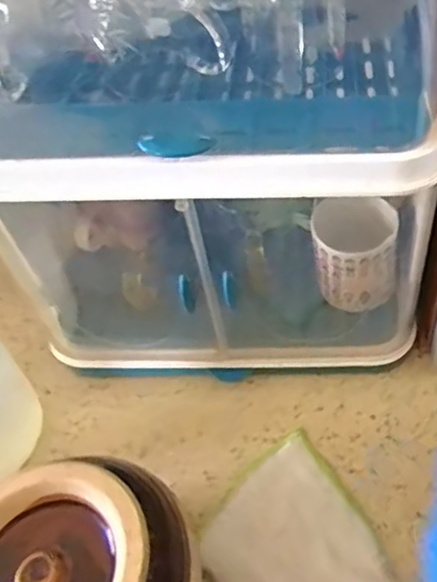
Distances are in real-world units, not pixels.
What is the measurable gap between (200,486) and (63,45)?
39.7 centimetres

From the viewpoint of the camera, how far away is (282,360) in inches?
24.16

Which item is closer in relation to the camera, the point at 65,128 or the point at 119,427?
the point at 65,128

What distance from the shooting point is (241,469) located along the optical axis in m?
0.590

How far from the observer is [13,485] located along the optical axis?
47.0cm

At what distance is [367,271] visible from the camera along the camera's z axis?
538 millimetres

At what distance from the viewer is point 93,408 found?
0.646 m

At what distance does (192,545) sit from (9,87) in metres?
0.359

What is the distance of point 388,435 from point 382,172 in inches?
11.55

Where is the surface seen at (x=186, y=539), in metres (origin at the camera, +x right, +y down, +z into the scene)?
(-0.018, 0.174, 0.481)

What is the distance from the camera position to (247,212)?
2.084 feet

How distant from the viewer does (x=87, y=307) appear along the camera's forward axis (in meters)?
0.697

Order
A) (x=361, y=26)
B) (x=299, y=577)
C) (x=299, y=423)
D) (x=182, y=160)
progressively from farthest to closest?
1. (x=299, y=423)
2. (x=299, y=577)
3. (x=361, y=26)
4. (x=182, y=160)

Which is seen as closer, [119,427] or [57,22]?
[57,22]

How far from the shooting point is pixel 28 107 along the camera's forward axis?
1.565ft

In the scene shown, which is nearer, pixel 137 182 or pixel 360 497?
pixel 137 182

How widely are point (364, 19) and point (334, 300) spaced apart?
0.884ft

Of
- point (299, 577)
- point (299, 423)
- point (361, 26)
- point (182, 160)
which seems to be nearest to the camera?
point (182, 160)

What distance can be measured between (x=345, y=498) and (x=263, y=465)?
0.260 ft

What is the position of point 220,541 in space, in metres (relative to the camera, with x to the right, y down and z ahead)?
(0.007, 0.203, 0.551)

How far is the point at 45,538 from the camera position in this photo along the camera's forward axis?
466 millimetres

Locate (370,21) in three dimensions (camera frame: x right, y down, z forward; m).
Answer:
(0.132, -0.236, 0.477)

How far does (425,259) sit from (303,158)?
0.198 metres
